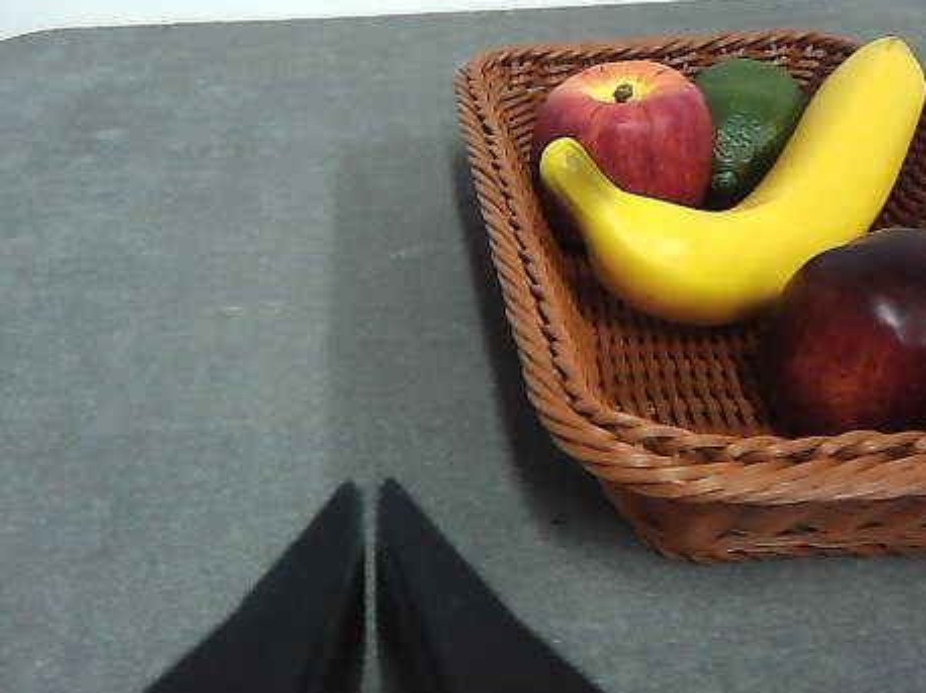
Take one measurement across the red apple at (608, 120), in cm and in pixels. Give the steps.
True size ≈ 6.5 cm
Edges: (540, 107), (713, 141)
Size in pixels = √((713 - 540)² + (141 - 107)²) = 176 px
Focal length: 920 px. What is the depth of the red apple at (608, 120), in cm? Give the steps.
Distance = focal length × true size / size in pixels = 920 × 6.5 / 176 = 34.0 cm
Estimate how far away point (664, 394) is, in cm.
30.1
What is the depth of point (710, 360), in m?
0.32
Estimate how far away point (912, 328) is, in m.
0.24
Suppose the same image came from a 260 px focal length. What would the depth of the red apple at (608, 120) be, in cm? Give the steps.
Distance = focal length × true size / size in pixels = 260 × 6.5 / 176 = 9.6 cm
